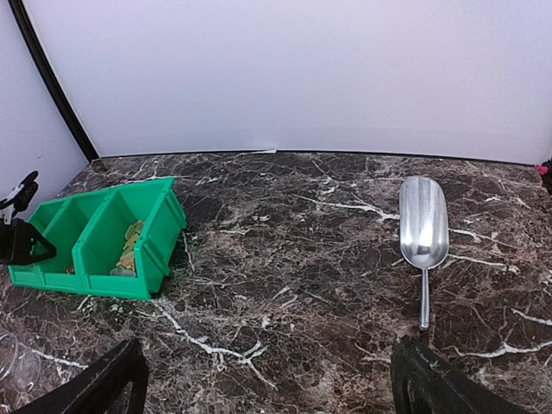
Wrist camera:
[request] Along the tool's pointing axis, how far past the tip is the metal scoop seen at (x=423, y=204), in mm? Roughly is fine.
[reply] 213 millimeters.
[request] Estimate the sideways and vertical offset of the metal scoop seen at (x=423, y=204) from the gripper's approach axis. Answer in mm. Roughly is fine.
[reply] 174 millimeters right; 40 millimeters down.
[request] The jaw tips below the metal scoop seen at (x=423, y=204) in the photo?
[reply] Yes.
